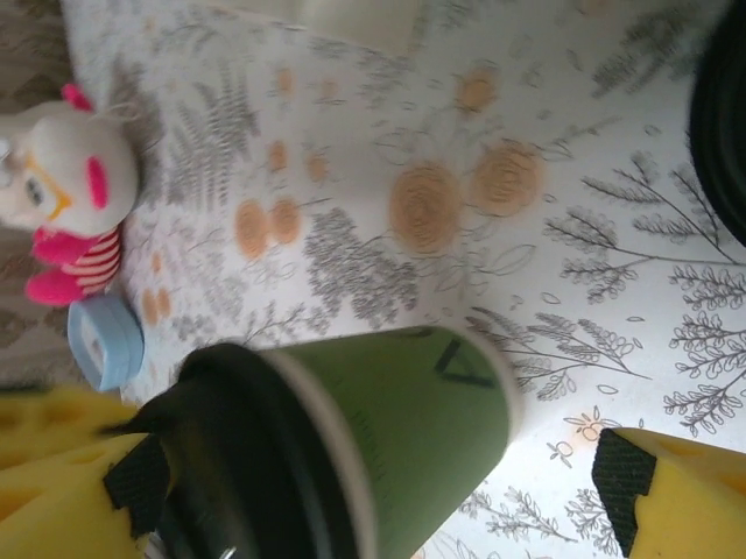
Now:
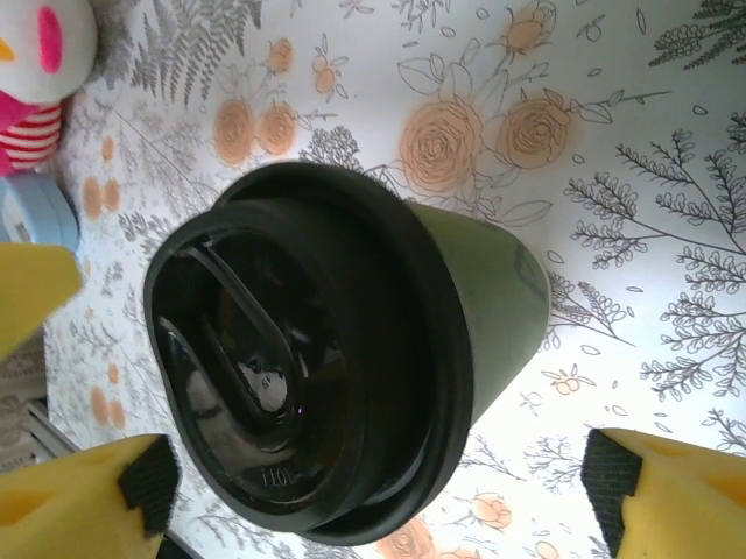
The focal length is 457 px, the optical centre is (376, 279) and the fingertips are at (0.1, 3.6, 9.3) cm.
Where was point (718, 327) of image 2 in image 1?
[733, 347]
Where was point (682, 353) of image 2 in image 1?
[702, 380]
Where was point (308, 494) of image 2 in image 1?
out of view
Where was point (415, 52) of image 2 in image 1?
[384, 130]
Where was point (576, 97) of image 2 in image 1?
[534, 141]
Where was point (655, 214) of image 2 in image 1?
[637, 239]
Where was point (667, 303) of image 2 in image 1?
[672, 328]
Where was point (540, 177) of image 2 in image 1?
[518, 222]
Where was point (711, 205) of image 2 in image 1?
[689, 220]
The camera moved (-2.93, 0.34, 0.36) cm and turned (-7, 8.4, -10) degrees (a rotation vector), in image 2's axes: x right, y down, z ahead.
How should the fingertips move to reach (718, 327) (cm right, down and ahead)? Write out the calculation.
In image 1: (733, 347)
Lens distortion: small
With the camera's turn undone = (733, 347) rotated by (7, -8.4, 10) degrees = (621, 336)
Parallax in x = 621 - 718 = -97 px
Pixels from centre = 621 - 376 = 245 px
Depth = (focal length × move right - pixels from centre × move ahead) / parallax = (457 × (-2.93) - 245 × 0.36) / (-97) = (-1339.01 - 88.2) / (-97) = -1427.21 / (-97) = 14.7 cm
Right of the camera ≈ 11.2 cm
Down from the camera ≈ 1.6 cm
From the fingertips = (right, down, depth) - fingertips = (11.2, 1.6, 14.7) - (0.1, 3.6, 9.3) = (11.1, -2.0, 5.4) cm
Between the fingers? no
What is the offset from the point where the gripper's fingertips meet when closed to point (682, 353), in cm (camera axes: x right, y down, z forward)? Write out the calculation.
In image 1: (702, 380)
Lens distortion: small
With the camera's turn undone = (702, 380) rotated by (7, -8.4, 10) degrees = (589, 361)
Parallax in x = 589 - 682 = -93 px
Pixels from centre = 589 - 376 = 213 px
Depth = (focal length × move right - pixels from centre × move ahead) / parallax = (457 × (-2.93) - 213 × 0.36) / (-93) = (-1339.01 - 76.68) / (-93) = -1415.69 / (-93) = 15.2 cm
Right of the camera ≈ 10.3 cm
Down from the camera ≈ 2.5 cm
From the fingertips = (right, down, depth) - fingertips = (10.3, 2.5, 15.2) - (0.1, 3.6, 9.3) = (10.2, -1.1, 5.9) cm
Between the fingers? no
